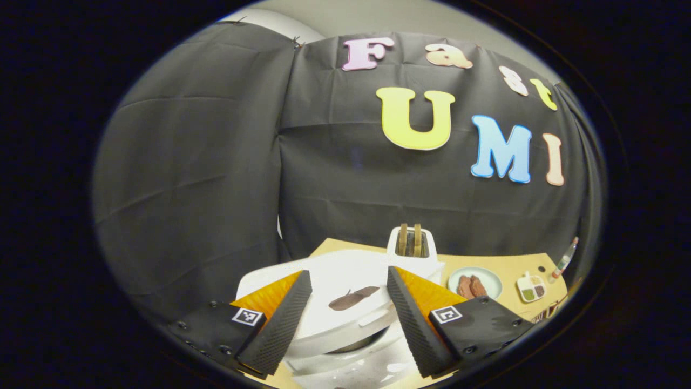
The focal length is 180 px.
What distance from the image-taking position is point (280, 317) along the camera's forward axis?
69mm

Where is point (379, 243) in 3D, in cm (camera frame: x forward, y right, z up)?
(85.5, 17.0, -27.4)

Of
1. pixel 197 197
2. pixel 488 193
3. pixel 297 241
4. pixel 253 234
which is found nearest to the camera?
pixel 197 197

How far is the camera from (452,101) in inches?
21.45

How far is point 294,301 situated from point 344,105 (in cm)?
87.7

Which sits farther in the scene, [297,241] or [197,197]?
[297,241]

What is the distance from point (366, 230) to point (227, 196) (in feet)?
2.322

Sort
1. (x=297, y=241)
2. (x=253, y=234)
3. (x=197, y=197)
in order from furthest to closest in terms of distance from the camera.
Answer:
(x=297, y=241), (x=253, y=234), (x=197, y=197)

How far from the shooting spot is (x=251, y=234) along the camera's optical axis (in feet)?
2.631

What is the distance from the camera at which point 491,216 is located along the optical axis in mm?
614

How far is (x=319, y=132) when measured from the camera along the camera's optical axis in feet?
2.657

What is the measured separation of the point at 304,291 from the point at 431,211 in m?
0.733

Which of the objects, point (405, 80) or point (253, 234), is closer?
point (405, 80)

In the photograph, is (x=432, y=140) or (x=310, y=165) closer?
(x=432, y=140)

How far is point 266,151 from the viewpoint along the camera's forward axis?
84.1 centimetres

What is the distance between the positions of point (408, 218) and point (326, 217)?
0.417 meters

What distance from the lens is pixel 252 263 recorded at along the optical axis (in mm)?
795

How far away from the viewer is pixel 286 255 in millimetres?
1056

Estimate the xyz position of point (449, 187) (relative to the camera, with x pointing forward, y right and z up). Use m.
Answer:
(0.662, 0.452, 0.045)

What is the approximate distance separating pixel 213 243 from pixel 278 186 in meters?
0.530

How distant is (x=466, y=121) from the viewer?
55.0 cm

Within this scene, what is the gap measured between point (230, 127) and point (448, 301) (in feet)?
2.998

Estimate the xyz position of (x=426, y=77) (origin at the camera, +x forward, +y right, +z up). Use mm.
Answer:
(559, 379, 639)
